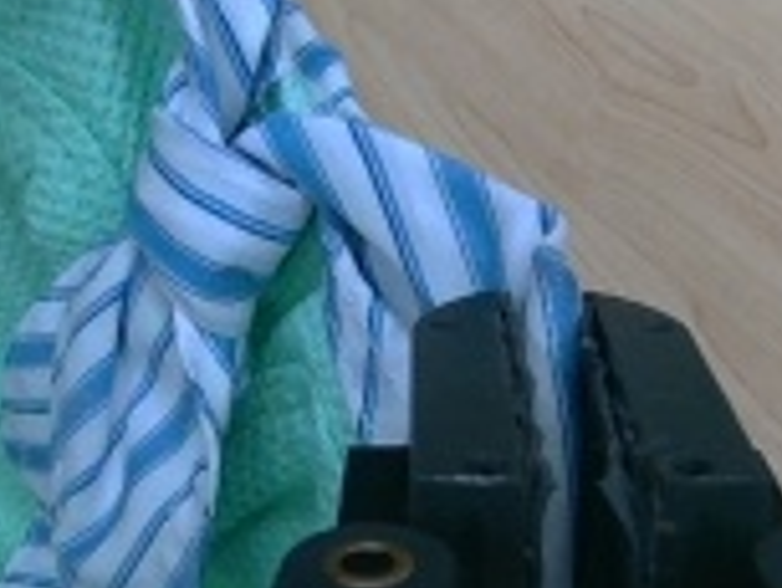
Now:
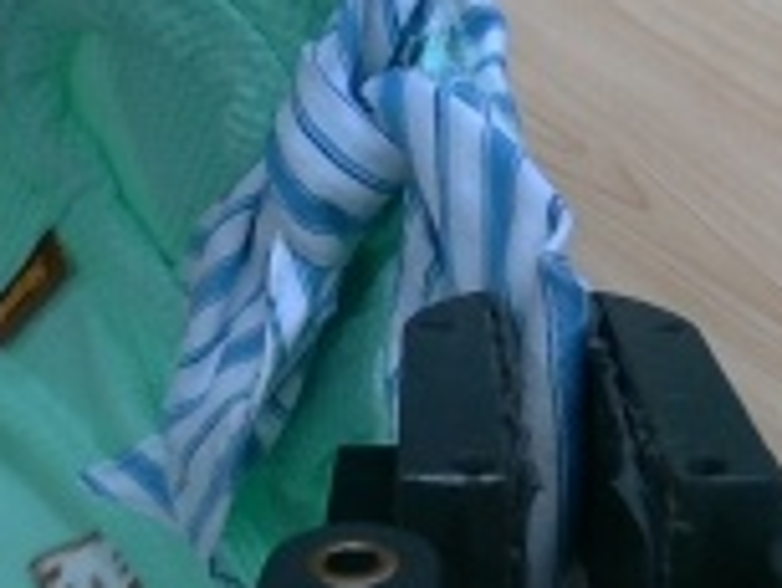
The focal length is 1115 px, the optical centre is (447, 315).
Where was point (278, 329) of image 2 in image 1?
moved
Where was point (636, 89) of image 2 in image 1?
[755, 1]
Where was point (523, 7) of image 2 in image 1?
out of view
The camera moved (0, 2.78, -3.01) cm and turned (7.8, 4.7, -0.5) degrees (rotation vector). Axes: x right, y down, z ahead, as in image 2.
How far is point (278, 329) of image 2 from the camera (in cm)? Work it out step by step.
Match in image 1: it moved, so can't triangulate
Depth ≈ 11.7 cm
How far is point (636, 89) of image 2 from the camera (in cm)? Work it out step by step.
Match in image 1: (755, 1)
Lens distortion: small
With the camera's turn undone = (755, 1) rotated by (-7.8, -4.7, 0.5) degrees = (653, 166)
Disparity in y = 166 - 89 = 77 px
Pixels from centre = 166 - 315 = -149 px
Depth = (focal length * move down - pixels from centre * move ahead) / disparity = (1115 * 2.78 - (-149) * (-3.01)) / 77 = (3099.7 - 448.49) / 77 = 2651.21 / 77 = 34.4 cm
